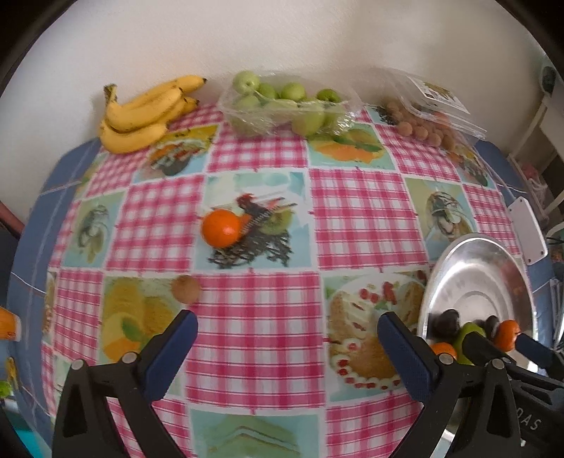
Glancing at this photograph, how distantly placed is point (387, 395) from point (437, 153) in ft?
1.168

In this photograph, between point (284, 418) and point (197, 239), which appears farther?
point (197, 239)

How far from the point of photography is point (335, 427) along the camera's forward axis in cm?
13.5

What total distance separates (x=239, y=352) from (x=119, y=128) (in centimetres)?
38.7

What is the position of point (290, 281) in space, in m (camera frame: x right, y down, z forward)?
(0.004, 0.030, 0.191)

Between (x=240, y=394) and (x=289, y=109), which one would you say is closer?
(x=240, y=394)

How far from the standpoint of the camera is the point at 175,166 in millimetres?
251

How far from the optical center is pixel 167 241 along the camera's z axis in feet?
0.680

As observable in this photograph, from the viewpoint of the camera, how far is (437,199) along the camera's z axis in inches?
9.07

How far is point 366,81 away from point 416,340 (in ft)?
1.365

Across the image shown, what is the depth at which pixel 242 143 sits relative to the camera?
0.265m

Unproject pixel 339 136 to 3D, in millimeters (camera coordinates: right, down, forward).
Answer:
(78, -160, 275)

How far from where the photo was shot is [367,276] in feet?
0.631

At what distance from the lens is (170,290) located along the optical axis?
0.187 m

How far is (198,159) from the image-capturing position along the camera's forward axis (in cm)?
25.3

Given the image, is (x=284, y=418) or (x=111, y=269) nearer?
(x=284, y=418)

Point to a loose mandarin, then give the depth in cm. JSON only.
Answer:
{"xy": [221, 227], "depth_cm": 18.2}

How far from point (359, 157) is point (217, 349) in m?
0.270
